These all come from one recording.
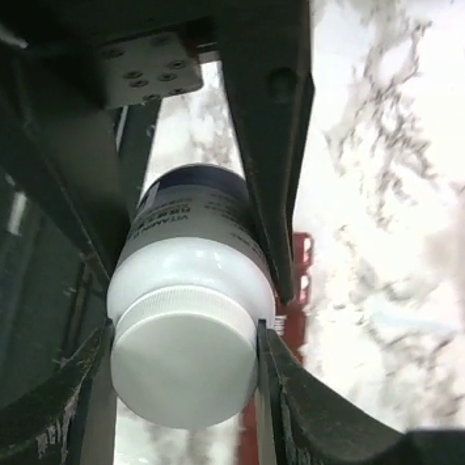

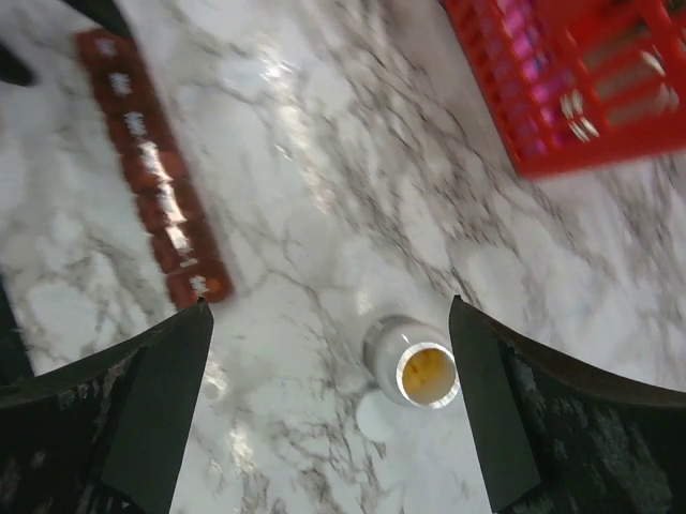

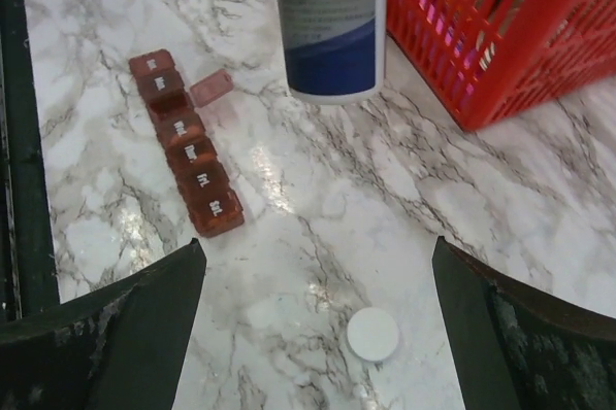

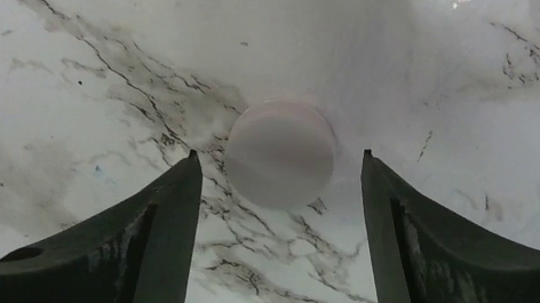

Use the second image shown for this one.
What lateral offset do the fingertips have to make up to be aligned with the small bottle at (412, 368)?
Right by 4.5 cm
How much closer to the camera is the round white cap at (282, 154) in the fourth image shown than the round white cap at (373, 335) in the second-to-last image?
14.3 cm
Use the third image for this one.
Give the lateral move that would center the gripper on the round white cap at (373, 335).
Right by 3.6 cm
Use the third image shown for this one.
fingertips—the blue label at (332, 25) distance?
9.9 cm
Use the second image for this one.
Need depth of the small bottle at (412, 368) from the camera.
24.8 cm
